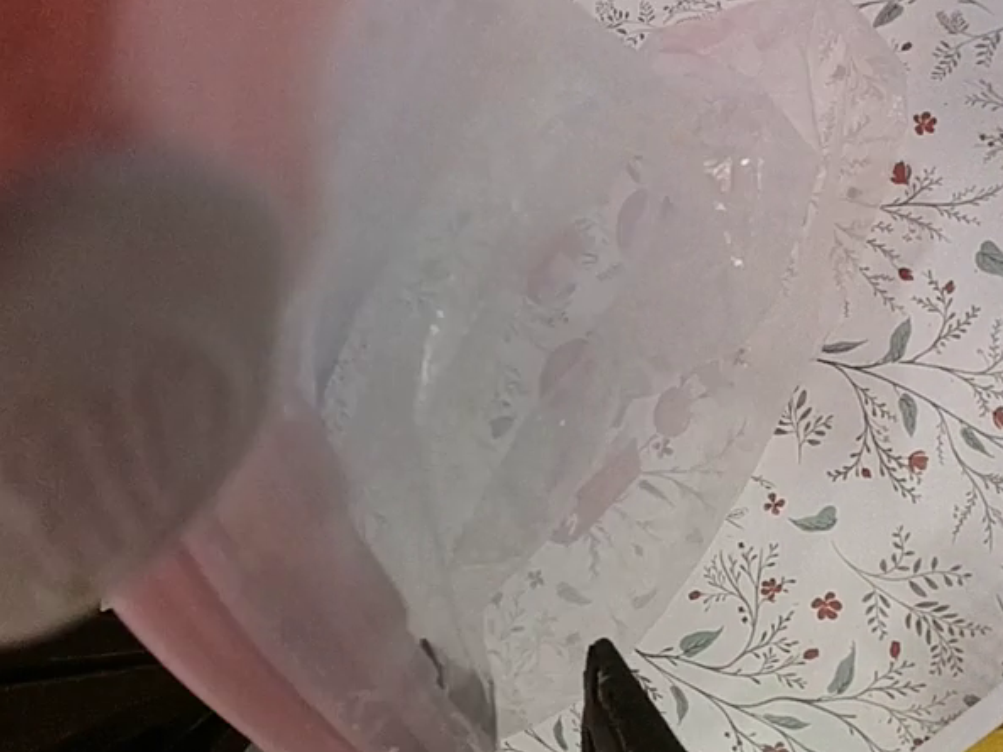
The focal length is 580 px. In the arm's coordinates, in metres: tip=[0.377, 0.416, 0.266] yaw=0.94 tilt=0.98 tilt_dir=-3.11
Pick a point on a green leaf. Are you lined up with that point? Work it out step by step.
Green leaf: at (992, 261)
Where the gripper would land if lowered vertically: (826, 549)
Error right in the picture ~ 0.123 m
Error up in the picture ~ 0.140 m
Picture right, in the arm's axes = (cos(yaw), sin(yaw)) = (cos(0.94), sin(0.94)) = (0.590, 0.808)
Picture up, in the arm's axes = (-sin(yaw), cos(yaw)) = (-0.808, 0.590)
Move = error right * picture right + error up * picture up = 0.123 * (0.590, 0.808) + 0.140 * (-0.808, 0.590) = (-0.041, 0.182) m
New position = tip + move = (0.377, 0.416) + (-0.041, 0.182) = (0.336, 0.598) m
Length of the move = sqrt((-0.041)**2 + 0.182**2) = 0.187 m
Lined up (within 0.02 m)? 0.187 >= 0.02, so no
